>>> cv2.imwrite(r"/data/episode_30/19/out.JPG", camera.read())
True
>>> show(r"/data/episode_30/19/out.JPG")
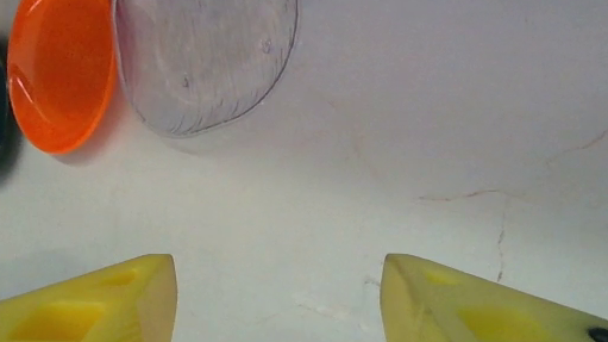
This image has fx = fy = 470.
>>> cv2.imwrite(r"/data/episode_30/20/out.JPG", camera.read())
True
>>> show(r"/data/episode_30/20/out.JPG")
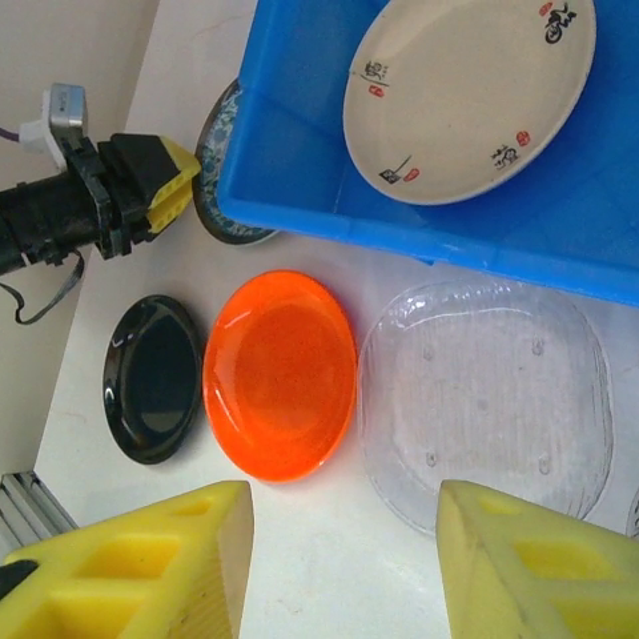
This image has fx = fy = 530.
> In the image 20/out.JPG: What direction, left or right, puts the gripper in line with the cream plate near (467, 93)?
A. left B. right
B.
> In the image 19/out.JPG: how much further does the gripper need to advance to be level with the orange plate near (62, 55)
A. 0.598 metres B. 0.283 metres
B.
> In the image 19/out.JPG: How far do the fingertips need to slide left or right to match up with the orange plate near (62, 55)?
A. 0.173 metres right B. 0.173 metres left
B.
